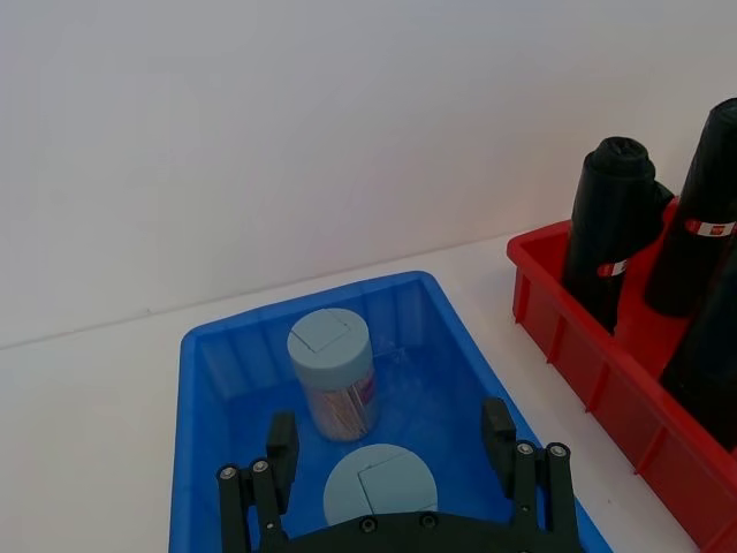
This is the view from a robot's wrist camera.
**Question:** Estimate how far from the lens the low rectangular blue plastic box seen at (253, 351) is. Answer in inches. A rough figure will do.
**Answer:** 12 in

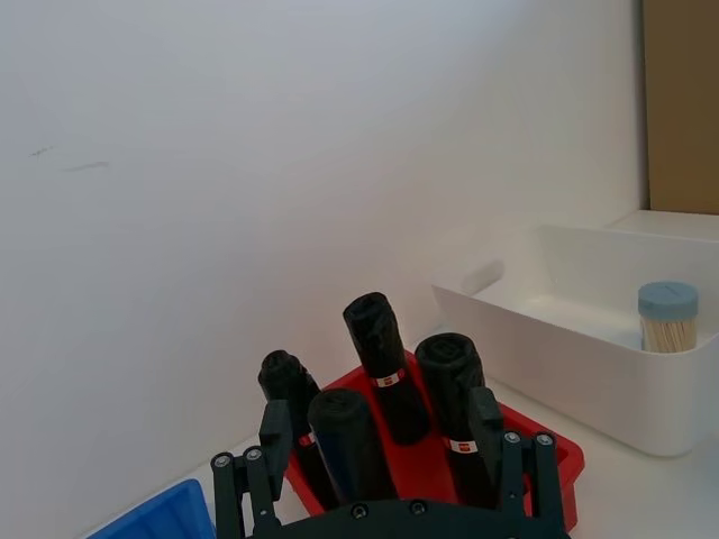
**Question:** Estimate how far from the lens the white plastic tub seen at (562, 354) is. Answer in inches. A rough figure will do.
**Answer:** 15 in

